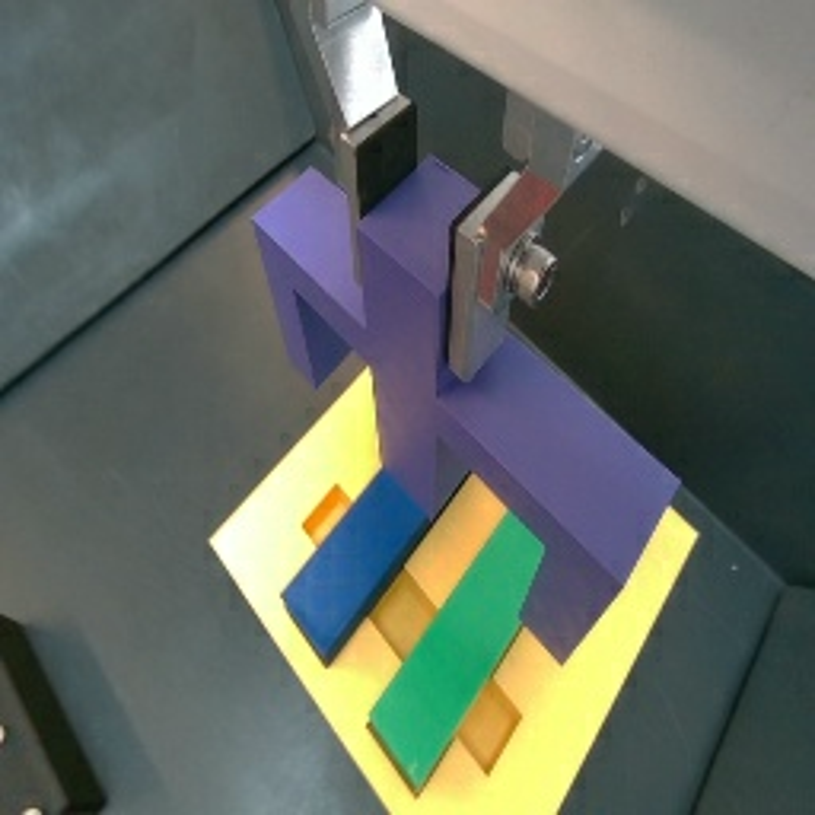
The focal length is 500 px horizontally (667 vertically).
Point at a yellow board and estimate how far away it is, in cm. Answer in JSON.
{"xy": [561, 708], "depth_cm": 28.9}
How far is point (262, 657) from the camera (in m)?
0.345
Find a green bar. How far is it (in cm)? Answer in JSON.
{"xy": [431, 695], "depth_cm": 26.4}
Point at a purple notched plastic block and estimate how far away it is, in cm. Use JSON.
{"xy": [596, 498], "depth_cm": 13.5}
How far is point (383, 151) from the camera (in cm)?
13.3
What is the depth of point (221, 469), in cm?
39.8
